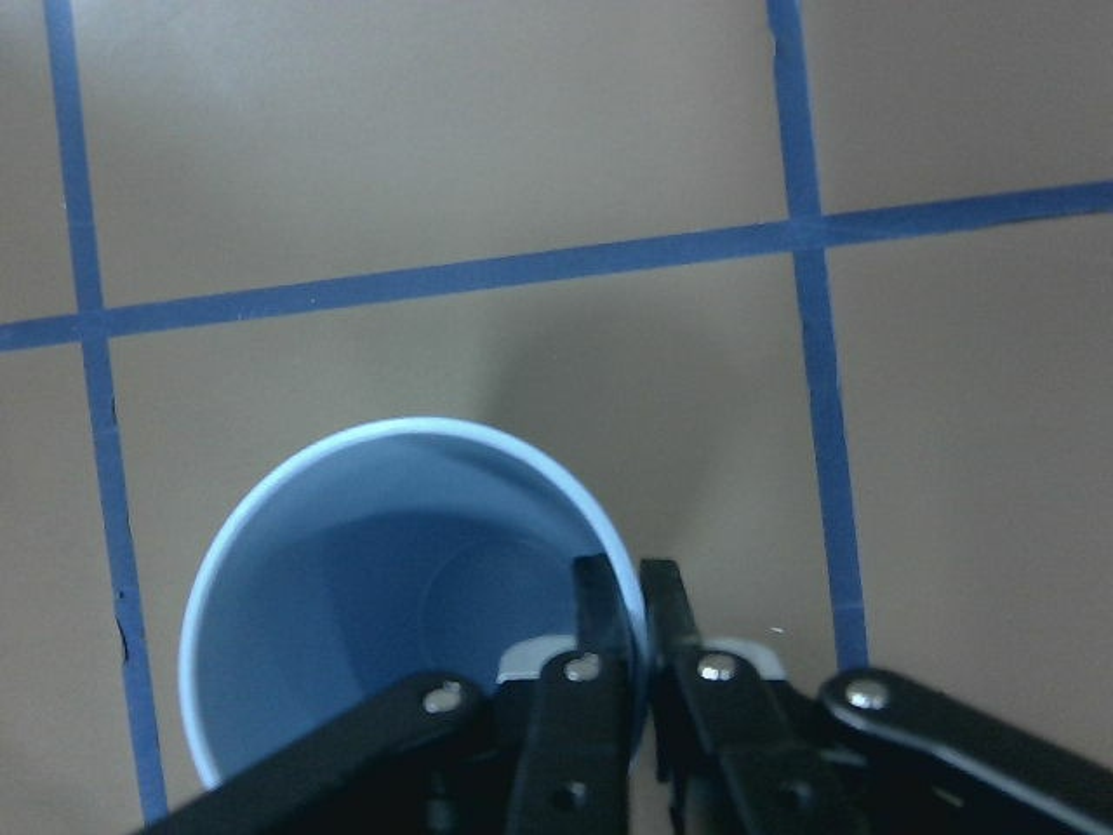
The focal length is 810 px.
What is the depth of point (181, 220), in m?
0.270
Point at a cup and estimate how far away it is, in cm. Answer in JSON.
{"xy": [407, 547], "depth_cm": 21.7}
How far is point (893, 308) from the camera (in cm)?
24.7
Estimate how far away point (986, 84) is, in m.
0.241
